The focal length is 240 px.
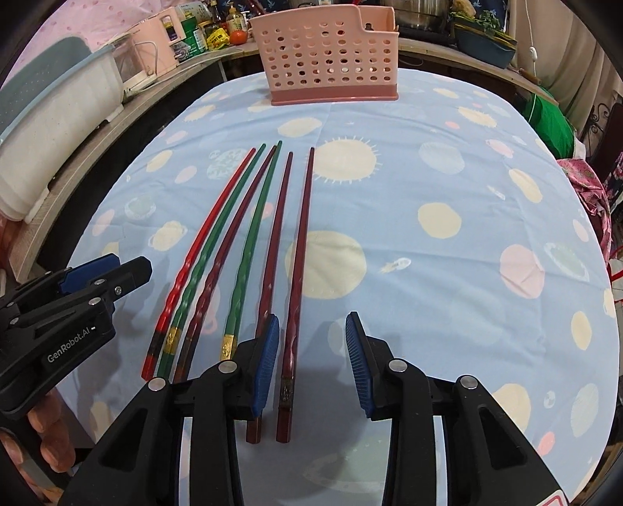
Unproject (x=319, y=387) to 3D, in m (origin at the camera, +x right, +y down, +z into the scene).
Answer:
(0.003, 0.069, 0.121)

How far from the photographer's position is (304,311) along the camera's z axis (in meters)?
0.144

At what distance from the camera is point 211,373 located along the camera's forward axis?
72 mm

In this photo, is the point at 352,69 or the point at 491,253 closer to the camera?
the point at 491,253

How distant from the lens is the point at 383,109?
25.2 cm

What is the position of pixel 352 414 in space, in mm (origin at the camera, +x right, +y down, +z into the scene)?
(21, 83, 111)

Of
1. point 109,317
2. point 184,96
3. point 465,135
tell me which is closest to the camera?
point 109,317

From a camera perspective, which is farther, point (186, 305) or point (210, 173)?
point (210, 173)

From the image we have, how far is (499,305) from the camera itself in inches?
4.87

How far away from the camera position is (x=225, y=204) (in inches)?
7.92

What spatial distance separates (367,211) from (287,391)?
0.441 feet

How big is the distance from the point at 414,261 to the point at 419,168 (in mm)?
97

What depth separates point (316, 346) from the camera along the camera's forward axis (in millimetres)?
133

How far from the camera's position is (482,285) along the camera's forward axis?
0.133 metres

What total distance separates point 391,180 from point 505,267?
4.60 inches

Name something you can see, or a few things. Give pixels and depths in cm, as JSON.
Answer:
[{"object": "pink holder", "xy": [331, 58], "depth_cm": 22.6}]

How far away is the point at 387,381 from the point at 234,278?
12.3cm

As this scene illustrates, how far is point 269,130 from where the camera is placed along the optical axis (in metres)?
0.255
